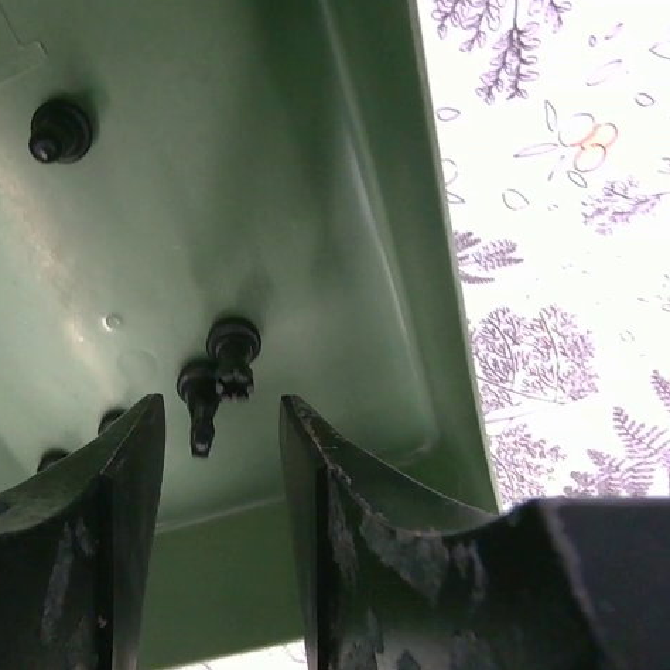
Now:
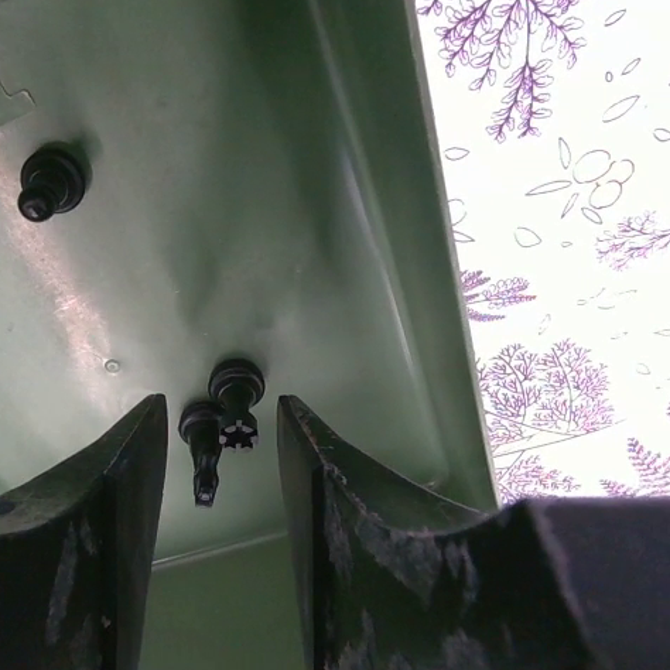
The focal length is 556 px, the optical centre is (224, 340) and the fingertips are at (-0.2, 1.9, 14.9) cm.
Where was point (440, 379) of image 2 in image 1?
[432, 344]
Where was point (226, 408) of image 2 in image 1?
[224, 363]
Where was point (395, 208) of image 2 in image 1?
[393, 184]
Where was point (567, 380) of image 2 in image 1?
[554, 346]
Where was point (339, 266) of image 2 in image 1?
[336, 229]
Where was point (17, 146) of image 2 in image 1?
[28, 96]
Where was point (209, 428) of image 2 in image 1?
[207, 385]
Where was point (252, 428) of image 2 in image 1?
[248, 378]
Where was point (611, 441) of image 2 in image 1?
[597, 410]
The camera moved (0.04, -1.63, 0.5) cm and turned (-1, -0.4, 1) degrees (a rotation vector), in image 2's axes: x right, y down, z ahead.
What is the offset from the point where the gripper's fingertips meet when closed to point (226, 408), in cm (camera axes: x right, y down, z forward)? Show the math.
Match in image 1: (224, 363)
Lens distortion: small
Corrected for the turn = (224, 363) rotated by (1, 0.4, -1) degrees = (228, 353)
Disparity in y = 353 − 408 = -55 px
Pixels from centre = 353 − 340 = 13 px
Depth = (focal length × move down − pixels from centre × move ahead) / disparity = (556 × (-1.63) − 13 × 0.5) / (-55) = (-906.28 − 6.5) / (-55) = -912.78 / (-55) = 16.6 cm
Right of the camera = (x − centre x) × depth / focal length = (226 − 224) × 16.6 / 556 = 0.1 cm
Down from the camera = (y − centre y) × depth / focal length = (408 − 340) × 16.6 / 556 = 2.0 cm
From the fingertips = (right, down, depth) − fingertips = (0.1, 2.0, 16.6) − (-0.2, 1.9, 14.9) = (0.3, 0.1, 1.7) cm
If I closed now, would that point be between the fingertips? maybe
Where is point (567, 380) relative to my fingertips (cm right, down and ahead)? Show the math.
Match in image 1: (554, 346)
Lens distortion: small
Corrected for the turn = (554, 346) rotated by (1, 0.4, -1) degrees = (559, 330)
Disparity in y = 330 − 380 = -50 px
Pixels from centre = 330 − 340 = -10 px
Depth = (focal length × move down − pixels from centre × move ahead) / disparity = (556 × (-1.63) − (-10) × 0.5) / (-50) = (-906.28 − (-5)) / (-50) = -901.28 / (-50) = 18.0 cm
Right of the camera = (x − centre x) × depth / focal length = (567 − 224) × 18.0 / 556 = 11.1 cm
Down from the camera = (y − centre y) × depth / focal length = (380 − 340) × 18.0 / 556 = 1.3 cm
From the fingertips = (right, down, depth) − fingertips = (11.1, 1.3, 18.0) − (-0.2, 1.9, 14.9) = (11.3, -0.6, 3.1) cm
If I closed now, would that point be between the fingertips? no
